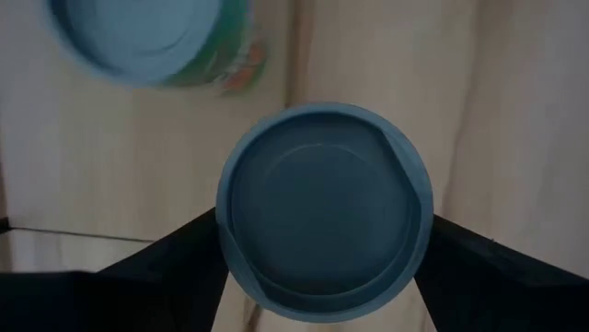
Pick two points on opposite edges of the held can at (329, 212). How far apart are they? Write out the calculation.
Physical size: about 6.2 cm
Endpoints: (216, 220), (432, 206)
Apparent size = sqrt((432 - 216)^2 + (220 - 206)^2) = 216 px
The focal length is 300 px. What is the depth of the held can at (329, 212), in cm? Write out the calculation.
Depth = focal length * physical size / apparent size = 300 * 6.2 / 216 = 8.6 cm
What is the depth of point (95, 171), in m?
0.230
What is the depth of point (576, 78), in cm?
19.9
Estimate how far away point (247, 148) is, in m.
0.087
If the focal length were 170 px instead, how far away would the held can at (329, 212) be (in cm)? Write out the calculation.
Depth = focal length * physical size / apparent size = 170 * 6.2 / 216 = 4.9 cm
